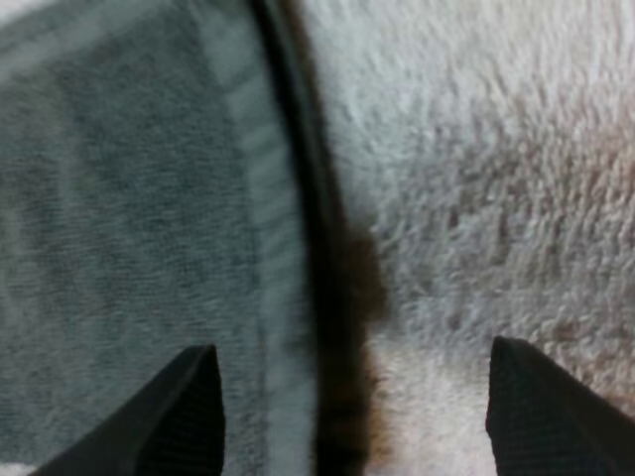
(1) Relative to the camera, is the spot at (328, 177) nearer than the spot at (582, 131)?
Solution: No
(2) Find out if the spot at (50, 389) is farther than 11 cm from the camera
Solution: Yes
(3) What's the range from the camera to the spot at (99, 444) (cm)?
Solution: It's about 7.8 cm away.
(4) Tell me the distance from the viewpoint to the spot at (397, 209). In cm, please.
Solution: 14.2 cm, roughly.
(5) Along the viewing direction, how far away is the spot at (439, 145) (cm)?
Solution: The camera is 13.3 cm from the spot at (439, 145).
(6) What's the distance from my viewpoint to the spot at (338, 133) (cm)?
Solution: It's roughly 14.5 cm from the lens.
